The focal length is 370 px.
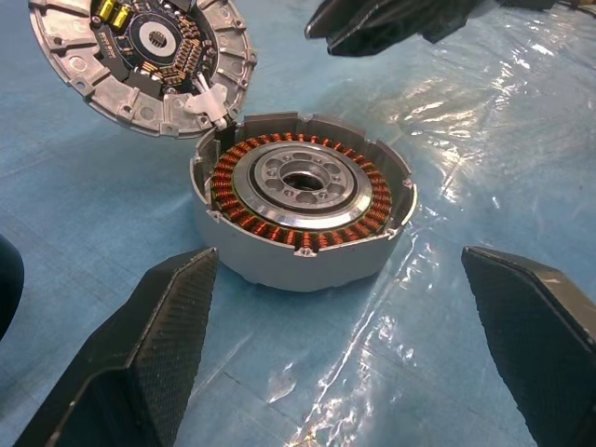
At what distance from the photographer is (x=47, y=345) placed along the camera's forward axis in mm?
120

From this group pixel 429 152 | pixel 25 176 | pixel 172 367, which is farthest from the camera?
pixel 429 152

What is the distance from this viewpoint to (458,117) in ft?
0.914

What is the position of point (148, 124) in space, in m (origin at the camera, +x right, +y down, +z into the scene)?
(-0.061, -0.042, 0.149)

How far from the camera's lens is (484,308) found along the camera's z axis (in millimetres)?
88

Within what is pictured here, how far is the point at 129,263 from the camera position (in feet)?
0.482

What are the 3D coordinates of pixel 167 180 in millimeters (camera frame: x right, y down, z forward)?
(-67, -24, 186)

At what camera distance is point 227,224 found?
12.3 cm

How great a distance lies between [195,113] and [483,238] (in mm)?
151

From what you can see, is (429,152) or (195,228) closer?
(195,228)

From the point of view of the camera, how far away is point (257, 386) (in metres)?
0.119

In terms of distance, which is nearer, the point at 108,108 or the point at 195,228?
the point at 108,108

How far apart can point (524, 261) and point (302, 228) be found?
0.073m

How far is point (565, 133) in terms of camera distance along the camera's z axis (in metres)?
0.284

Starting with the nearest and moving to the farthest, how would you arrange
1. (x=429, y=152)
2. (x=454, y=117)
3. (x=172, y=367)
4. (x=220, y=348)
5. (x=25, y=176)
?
(x=172, y=367) → (x=220, y=348) → (x=25, y=176) → (x=429, y=152) → (x=454, y=117)

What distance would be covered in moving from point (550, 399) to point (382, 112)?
23.5 cm

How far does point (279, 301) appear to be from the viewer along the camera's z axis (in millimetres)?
142

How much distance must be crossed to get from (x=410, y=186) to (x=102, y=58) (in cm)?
13.7

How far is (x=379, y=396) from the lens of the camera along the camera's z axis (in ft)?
0.400

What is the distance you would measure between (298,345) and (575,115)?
32.8cm

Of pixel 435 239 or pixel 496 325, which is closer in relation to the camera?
pixel 496 325

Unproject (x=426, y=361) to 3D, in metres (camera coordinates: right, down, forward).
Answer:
(0.046, 0.049, 0.133)

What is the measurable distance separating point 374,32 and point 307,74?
11.9 cm
